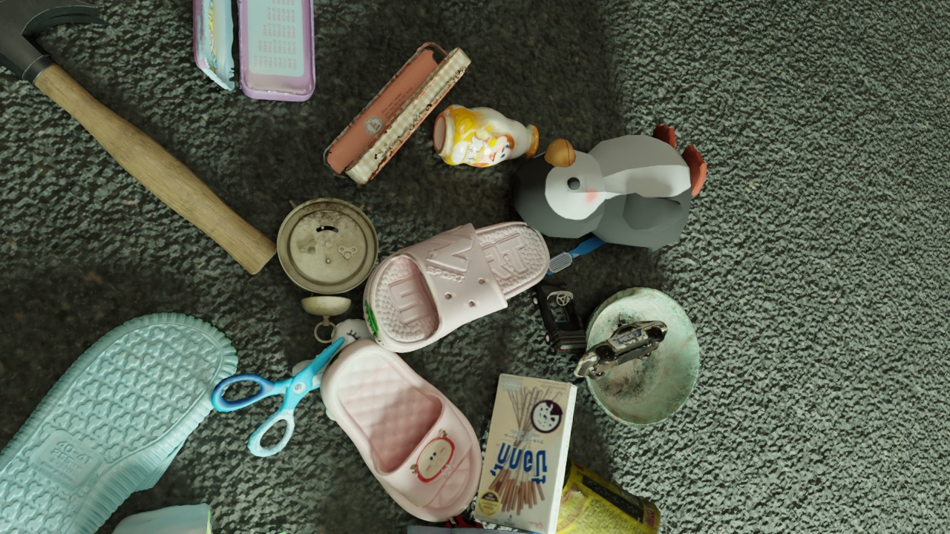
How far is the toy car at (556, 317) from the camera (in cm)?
73.6
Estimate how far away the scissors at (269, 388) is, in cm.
61.2
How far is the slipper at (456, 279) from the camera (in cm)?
67.2
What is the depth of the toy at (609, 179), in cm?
74.0
